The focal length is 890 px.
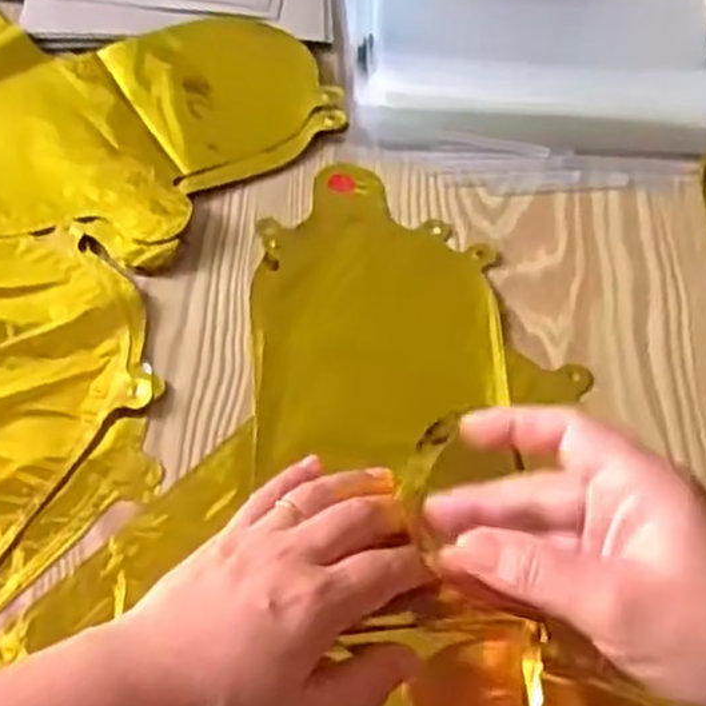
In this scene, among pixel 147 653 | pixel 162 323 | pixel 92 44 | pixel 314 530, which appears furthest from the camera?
pixel 92 44

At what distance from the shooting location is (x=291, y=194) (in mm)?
509

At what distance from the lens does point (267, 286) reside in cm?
47.3

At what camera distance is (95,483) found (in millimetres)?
400

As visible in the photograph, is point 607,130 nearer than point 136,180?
No

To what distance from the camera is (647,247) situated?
51.6cm

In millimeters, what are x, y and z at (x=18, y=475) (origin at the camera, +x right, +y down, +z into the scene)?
(-156, 57, 395)

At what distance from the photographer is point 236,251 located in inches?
18.97

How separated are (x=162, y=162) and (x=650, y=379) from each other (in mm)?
289

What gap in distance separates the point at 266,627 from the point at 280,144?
30.0 centimetres

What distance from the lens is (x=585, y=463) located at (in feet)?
1.085

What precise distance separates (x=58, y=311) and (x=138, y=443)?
8.7 cm

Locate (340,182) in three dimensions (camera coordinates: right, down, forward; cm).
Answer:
(-0.8, -9.8, 51.9)

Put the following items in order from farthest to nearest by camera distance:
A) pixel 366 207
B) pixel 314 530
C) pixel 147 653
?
1. pixel 366 207
2. pixel 314 530
3. pixel 147 653

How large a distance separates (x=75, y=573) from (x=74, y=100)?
29.9 cm

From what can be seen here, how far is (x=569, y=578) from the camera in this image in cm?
29.7

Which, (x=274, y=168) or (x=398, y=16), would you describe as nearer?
(x=274, y=168)

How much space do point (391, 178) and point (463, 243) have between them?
0.194 ft

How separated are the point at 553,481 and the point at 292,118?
11.52 inches

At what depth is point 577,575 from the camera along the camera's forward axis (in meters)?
0.296

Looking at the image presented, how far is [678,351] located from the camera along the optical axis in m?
0.477

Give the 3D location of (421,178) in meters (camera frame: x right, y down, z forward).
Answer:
(0.037, -0.101, 0.527)

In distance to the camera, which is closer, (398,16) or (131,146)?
(131,146)
